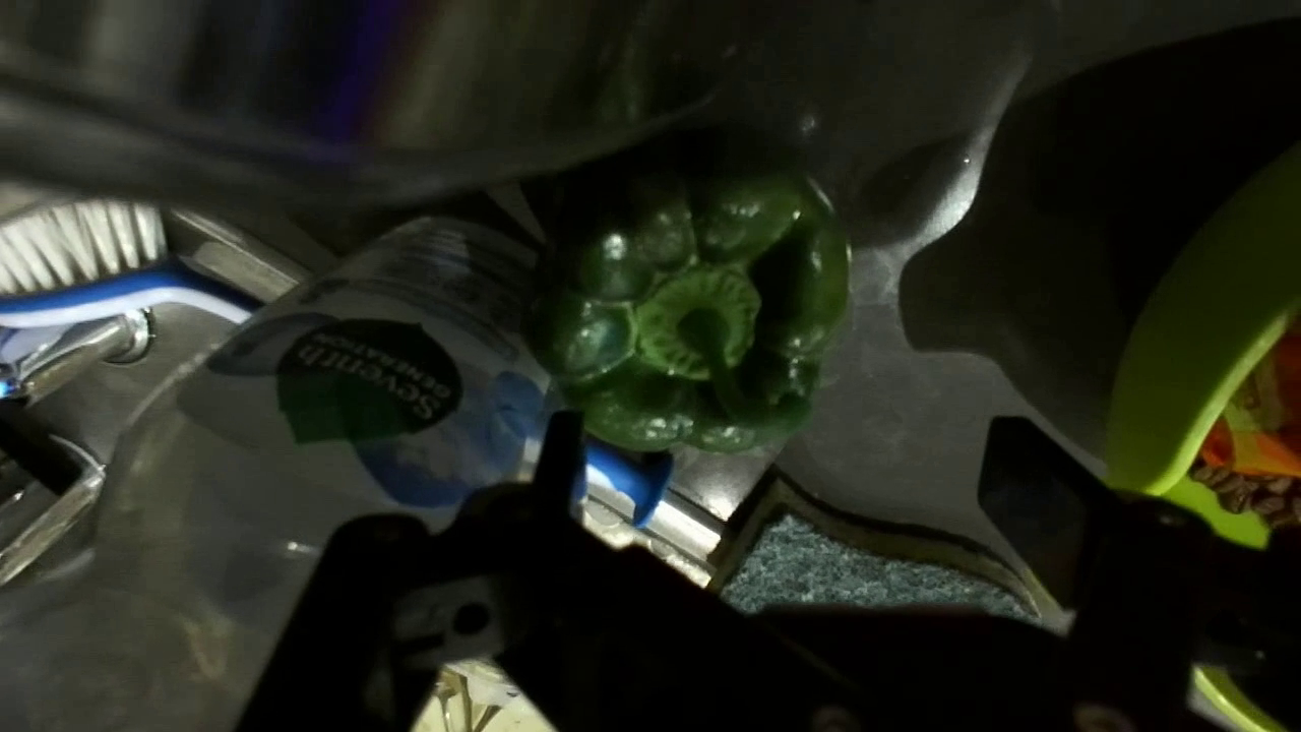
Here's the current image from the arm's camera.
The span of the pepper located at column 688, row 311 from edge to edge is 3 in.
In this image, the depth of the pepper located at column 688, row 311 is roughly 7 in.
